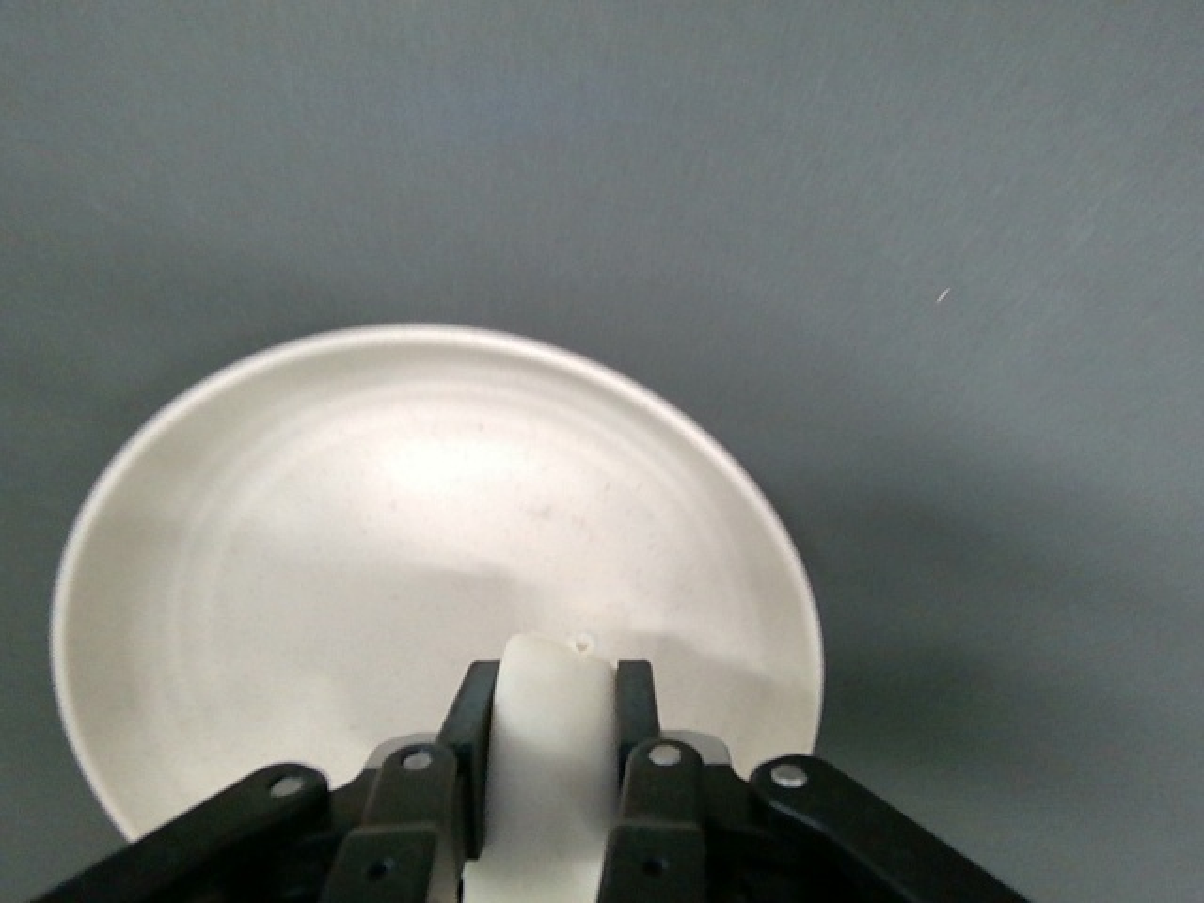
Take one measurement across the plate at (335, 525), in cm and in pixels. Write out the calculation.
Physical size ≈ 18.8 cm
Edge pixels: (53, 604), (779, 524)
Size in the image = √((779 - 53)² + (604 - 524)²) = 730 px
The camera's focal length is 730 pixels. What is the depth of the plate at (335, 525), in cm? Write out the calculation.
Distance from the camera = focal length · physical size / size in the image = 730 · 18.8 / 730 = 18.8 cm
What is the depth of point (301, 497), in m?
0.201
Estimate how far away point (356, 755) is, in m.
0.224
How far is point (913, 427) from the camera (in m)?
0.204
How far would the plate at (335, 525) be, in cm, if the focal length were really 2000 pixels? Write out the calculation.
Distance from the camera = focal length · physical size / size in the image = 2000 · 18.8 / 730 = 51.5 cm
